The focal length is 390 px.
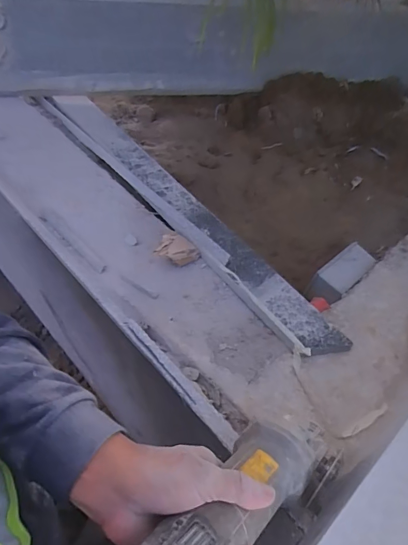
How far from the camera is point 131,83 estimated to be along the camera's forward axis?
0.882m

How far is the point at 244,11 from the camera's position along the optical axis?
765 millimetres

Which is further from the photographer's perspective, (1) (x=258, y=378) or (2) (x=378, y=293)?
(2) (x=378, y=293)

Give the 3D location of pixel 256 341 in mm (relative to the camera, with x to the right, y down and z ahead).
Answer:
(72, 94, 530)

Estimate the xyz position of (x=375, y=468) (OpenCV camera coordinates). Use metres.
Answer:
(0.154, 0.176, 0.342)

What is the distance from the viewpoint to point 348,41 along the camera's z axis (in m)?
0.902

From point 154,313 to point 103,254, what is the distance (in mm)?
129

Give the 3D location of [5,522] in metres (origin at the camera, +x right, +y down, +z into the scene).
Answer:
(-0.149, 0.188, 0.298)

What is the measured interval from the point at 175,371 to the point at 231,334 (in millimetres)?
100

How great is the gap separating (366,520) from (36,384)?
29.6 cm

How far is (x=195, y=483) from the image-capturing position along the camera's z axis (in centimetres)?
27.8

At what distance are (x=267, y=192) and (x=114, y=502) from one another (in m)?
0.680

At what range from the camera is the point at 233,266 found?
1.931 feet

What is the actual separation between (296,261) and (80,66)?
0.623 metres

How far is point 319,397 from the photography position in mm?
486

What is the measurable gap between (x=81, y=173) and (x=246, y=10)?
0.462m

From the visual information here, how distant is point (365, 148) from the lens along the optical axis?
0.896 m

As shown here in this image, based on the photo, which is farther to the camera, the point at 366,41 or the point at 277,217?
the point at 366,41

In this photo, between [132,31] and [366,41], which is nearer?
[132,31]

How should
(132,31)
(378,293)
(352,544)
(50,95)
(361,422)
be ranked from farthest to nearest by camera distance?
(50,95), (132,31), (378,293), (361,422), (352,544)

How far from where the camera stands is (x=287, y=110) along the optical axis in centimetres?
87.1

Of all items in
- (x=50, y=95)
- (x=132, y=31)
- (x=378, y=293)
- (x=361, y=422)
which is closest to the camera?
(x=361, y=422)

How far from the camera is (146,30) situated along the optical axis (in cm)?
79.1
